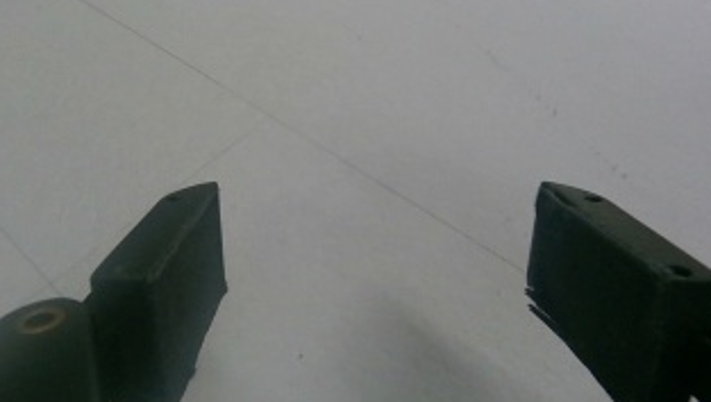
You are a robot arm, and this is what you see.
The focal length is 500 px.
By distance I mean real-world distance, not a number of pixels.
As the crow flies, point (446, 123) to point (353, 378) is 10.1 cm.
From where the picture was taken, point (446, 123) is about 18.9 cm away.
Point (693, 57) and point (178, 67) sit about 22.1 cm from each other.
Measured from the camera, point (251, 339) is 13.8 cm away.
The distance from the camera to point (350, 60) is 20.9 cm.
The z-distance from the camera to point (353, 378) is 13.3 cm.
